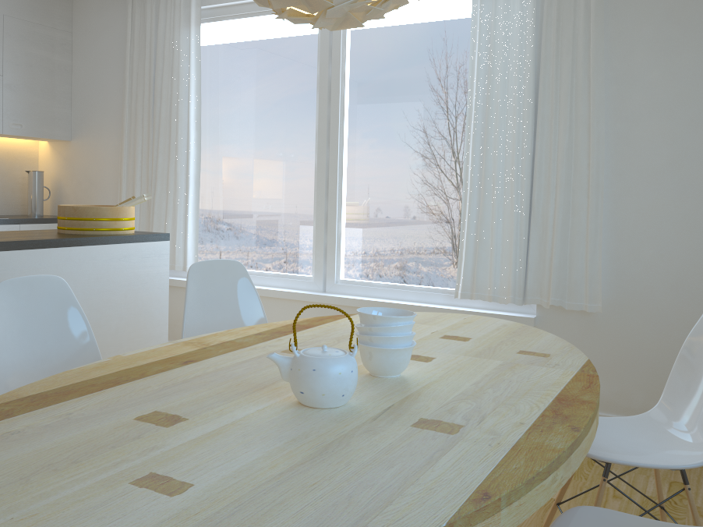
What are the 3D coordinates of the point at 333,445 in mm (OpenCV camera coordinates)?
(-33, 323, 1248)

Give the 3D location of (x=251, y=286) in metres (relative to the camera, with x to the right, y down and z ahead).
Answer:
(-0.41, 0.09, 2.86)

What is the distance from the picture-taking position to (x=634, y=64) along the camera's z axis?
3448 mm

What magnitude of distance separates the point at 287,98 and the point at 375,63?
671 mm

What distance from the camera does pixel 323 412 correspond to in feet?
4.71

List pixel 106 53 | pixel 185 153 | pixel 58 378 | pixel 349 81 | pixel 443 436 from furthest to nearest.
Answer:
pixel 106 53 → pixel 185 153 → pixel 349 81 → pixel 58 378 → pixel 443 436

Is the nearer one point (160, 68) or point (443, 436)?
point (443, 436)

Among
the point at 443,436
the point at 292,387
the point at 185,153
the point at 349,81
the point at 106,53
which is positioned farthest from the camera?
the point at 106,53

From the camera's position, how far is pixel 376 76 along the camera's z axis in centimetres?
422

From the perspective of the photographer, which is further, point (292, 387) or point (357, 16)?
point (357, 16)

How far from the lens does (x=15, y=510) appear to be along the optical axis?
962mm

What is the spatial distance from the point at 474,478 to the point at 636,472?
7.56 feet

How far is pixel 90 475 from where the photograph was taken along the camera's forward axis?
1083 millimetres

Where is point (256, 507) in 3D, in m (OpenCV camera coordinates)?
(-0.13, 0.34, 1.00)

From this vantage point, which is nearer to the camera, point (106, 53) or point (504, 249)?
point (504, 249)

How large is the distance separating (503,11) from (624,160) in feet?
3.33

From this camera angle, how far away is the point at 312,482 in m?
1.09

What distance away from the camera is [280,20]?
4511 mm

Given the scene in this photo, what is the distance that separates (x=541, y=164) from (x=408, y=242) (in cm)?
96

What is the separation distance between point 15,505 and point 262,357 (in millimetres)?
943

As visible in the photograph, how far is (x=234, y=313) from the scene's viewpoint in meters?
2.81

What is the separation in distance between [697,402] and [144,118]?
4.04 m

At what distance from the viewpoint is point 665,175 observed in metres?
3.43
